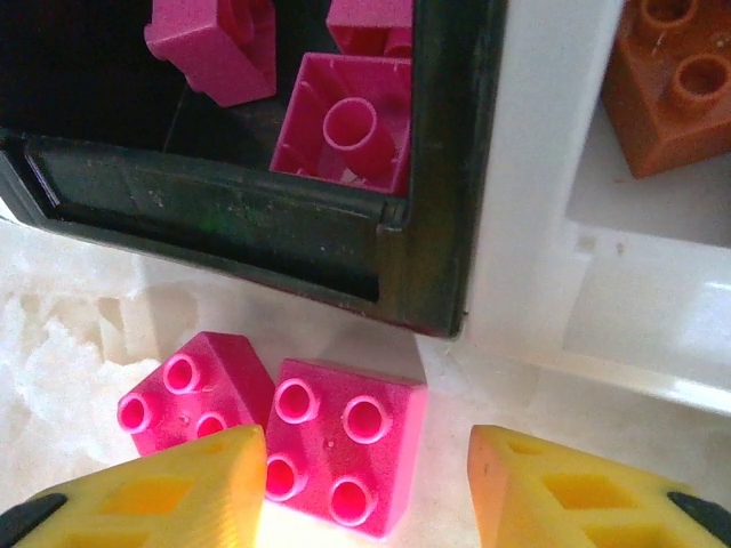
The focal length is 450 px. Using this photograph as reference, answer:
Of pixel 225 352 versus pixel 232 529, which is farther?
pixel 225 352

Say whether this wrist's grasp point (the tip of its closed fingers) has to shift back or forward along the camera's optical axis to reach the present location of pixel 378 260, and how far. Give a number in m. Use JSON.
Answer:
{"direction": "back", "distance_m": 0.017}

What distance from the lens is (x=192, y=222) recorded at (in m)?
0.095

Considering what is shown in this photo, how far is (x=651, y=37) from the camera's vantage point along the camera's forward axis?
8.5 centimetres

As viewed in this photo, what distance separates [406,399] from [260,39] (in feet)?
0.354

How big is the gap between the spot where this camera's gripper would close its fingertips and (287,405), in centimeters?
2.0

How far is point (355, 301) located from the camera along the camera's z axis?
85 millimetres

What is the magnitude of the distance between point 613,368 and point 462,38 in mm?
53

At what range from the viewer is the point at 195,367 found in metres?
0.104

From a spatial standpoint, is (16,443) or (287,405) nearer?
(287,405)

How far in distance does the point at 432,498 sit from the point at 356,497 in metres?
0.025

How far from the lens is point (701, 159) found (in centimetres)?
9.7

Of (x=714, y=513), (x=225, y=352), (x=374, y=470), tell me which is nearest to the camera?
(x=714, y=513)

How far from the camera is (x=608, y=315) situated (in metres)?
0.065

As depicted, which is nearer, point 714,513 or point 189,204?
point 714,513

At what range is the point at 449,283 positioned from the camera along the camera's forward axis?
71 mm

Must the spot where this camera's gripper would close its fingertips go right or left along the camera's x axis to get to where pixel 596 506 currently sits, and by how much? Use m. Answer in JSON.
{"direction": "right", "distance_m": 0.036}

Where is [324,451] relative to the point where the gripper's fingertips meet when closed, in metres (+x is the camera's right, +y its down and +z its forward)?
(-0.009, 0.001, 0.001)

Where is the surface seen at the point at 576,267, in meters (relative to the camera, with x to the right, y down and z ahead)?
(0.029, -0.002, 0.061)

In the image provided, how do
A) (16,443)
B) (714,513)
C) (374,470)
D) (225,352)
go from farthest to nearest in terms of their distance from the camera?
1. (16,443)
2. (225,352)
3. (374,470)
4. (714,513)

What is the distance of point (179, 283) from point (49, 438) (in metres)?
0.067

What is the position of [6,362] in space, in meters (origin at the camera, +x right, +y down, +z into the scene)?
(-0.125, 0.029, 0.155)

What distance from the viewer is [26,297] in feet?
0.516

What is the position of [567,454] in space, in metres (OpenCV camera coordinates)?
(0.034, 0.030, 0.075)

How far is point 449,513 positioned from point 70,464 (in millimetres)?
117

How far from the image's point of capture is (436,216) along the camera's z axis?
6.5 centimetres

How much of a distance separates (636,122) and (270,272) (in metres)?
0.083
